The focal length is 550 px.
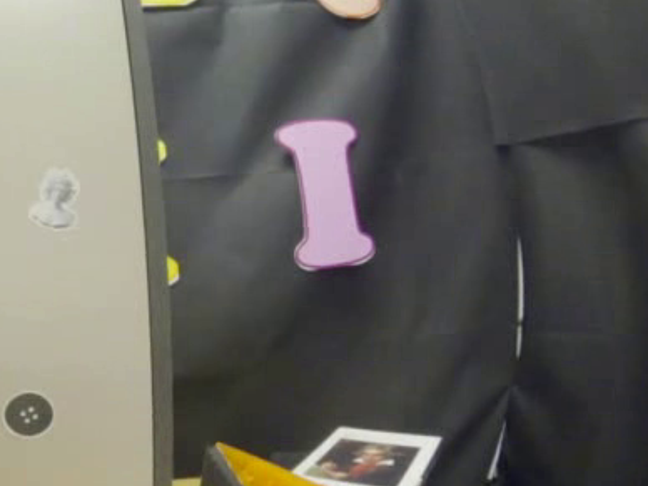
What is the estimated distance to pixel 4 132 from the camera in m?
0.340

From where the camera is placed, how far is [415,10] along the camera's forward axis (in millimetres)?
1047

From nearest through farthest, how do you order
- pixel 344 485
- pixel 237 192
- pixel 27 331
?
pixel 27 331
pixel 344 485
pixel 237 192

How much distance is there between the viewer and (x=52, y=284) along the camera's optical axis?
0.358 metres

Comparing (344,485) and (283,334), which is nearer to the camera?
(344,485)

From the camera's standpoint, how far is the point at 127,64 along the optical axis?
375 millimetres

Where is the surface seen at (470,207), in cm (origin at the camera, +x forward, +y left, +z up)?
(112.2, -32.2, 8.0)

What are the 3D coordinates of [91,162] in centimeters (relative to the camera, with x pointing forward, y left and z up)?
(36.6, 17.0, 7.0)

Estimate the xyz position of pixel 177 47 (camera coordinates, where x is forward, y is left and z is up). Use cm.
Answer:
(93.0, 24.6, 42.0)

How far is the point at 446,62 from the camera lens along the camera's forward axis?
3.514 feet

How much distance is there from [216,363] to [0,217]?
70.6 cm

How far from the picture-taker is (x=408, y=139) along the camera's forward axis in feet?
3.558

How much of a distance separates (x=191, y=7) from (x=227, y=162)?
35.1cm

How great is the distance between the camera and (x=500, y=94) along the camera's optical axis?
1043mm

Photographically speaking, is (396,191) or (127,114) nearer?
(127,114)

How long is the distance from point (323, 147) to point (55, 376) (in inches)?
29.90

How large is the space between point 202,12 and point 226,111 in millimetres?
229

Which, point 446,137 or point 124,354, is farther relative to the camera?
point 446,137

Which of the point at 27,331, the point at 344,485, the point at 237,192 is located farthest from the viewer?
the point at 237,192

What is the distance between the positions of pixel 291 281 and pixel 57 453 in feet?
2.267

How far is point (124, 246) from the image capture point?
0.377 meters

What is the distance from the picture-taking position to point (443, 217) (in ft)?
3.637

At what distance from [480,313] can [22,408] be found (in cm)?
98.8
